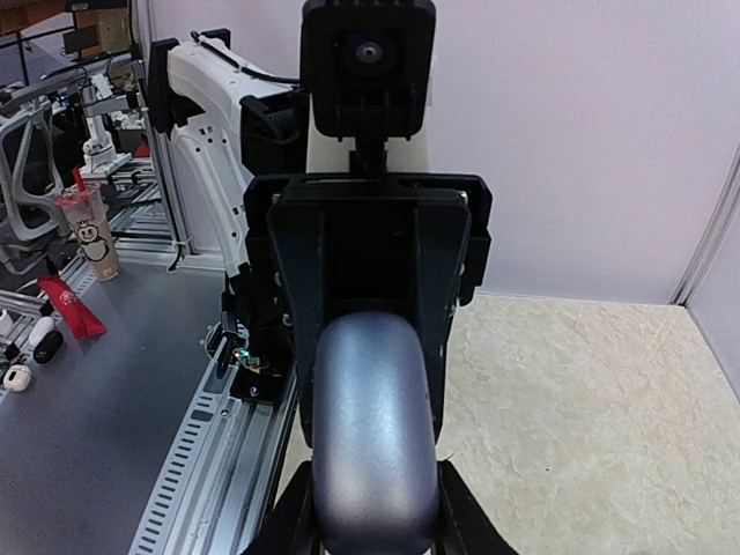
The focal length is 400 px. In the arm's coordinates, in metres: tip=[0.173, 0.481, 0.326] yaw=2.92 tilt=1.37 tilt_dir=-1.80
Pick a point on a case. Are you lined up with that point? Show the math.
Case: pixel (372, 439)
Going straight down, the gripper lands at: (376, 479)
Gap right in the picture ≈ -0.001 m
Gap up in the picture ≈ -0.004 m
Picture right, in the arm's axes = (cos(yaw), sin(yaw)) = (cos(2.92), sin(2.92)) = (-0.976, 0.220)
Picture up, in the arm's axes = (-sin(yaw), cos(yaw)) = (-0.220, -0.976)
Move = gap right · picture right + gap up · picture up = -0.001 · (-0.976, 0.220) + (-0.004) · (-0.220, -0.976) = (0.002, 0.004) m
Goal = tip + move = (0.173, 0.481) + (0.002, 0.004) = (0.175, 0.485) m
Length of the move = √(0.002² + 0.004²) = 0.004 m
Lined up (within 0.02 m)? 0.004 < 0.02, so yes
